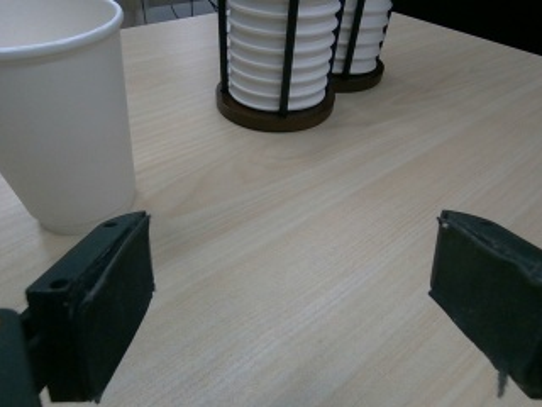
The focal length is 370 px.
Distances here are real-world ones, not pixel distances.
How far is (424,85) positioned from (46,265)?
1.199ft

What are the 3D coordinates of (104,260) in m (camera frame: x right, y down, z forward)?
(-0.034, 0.012, 0.074)

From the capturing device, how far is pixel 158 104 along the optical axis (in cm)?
32.2

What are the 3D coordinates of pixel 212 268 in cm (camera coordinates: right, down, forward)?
(-3.1, 3.4, 19.4)

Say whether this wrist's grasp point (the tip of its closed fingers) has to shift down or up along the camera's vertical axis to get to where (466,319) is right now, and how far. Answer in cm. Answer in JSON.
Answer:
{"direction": "down", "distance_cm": 1.8}

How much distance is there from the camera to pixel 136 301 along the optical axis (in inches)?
3.42

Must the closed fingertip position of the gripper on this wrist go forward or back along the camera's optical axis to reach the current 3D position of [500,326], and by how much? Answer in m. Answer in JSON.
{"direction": "back", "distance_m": 0.040}

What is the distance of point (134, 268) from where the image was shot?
86 mm

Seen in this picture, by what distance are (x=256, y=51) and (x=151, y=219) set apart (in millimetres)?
144

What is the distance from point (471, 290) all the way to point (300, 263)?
123mm

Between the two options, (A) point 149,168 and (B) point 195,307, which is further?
(A) point 149,168

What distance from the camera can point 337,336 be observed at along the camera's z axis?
17.0 cm

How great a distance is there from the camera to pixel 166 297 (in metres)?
0.179

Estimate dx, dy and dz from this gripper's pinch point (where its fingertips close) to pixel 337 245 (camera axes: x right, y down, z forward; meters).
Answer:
(0.031, 0.016, 0.098)

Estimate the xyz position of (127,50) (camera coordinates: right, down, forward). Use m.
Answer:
(-0.162, -0.173, 0.411)

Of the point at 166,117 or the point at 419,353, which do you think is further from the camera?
the point at 166,117

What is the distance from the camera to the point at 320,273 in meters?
0.195

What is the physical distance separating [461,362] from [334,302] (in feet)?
0.198

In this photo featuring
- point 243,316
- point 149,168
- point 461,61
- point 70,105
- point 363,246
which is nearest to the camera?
point 70,105

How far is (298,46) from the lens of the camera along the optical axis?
264 millimetres

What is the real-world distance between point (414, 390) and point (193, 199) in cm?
15.7

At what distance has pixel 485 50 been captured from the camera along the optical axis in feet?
1.524

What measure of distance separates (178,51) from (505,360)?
42.4 cm

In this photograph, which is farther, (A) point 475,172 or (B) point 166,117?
(B) point 166,117

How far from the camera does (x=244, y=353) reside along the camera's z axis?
0.528ft

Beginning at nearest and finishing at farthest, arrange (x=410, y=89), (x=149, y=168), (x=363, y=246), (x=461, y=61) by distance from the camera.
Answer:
(x=363, y=246)
(x=149, y=168)
(x=410, y=89)
(x=461, y=61)

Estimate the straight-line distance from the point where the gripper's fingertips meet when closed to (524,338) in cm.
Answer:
6.3
